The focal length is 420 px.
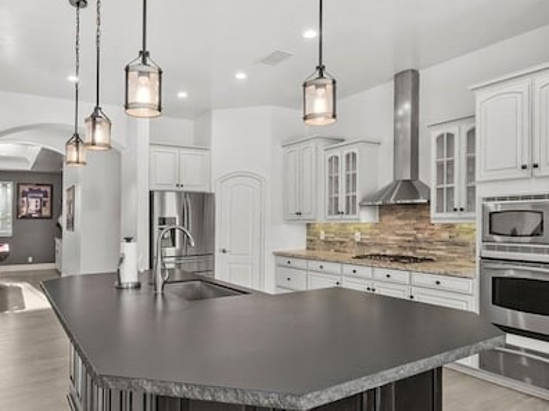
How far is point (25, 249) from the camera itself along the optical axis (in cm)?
1059

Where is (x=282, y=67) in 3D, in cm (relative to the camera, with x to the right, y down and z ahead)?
(6, -147, 458)

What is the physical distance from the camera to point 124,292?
2456 mm

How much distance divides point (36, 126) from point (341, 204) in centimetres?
405

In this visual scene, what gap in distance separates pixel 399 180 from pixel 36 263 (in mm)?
9948

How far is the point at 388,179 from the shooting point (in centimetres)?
513

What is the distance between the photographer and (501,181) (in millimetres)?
3585

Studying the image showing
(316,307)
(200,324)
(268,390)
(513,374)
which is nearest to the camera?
(268,390)

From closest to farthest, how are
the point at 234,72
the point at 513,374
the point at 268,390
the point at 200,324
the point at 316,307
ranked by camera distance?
the point at 268,390 → the point at 200,324 → the point at 316,307 → the point at 513,374 → the point at 234,72

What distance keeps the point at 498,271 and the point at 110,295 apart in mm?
2959

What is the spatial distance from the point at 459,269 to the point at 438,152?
1170 millimetres

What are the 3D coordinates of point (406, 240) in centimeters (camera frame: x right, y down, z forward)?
(147, 40, 489)

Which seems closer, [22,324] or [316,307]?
[316,307]

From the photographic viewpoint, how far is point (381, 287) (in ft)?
14.2

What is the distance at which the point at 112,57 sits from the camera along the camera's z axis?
4.18m

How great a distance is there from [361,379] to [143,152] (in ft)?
16.3

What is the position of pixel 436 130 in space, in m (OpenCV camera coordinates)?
(1.56, -0.73, 4.33)

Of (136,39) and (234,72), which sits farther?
(234,72)

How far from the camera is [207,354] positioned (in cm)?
133

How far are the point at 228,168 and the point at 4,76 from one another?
2935 millimetres

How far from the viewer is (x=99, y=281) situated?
2.83 meters

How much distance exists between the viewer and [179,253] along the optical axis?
5577 mm

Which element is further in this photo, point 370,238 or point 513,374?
point 370,238
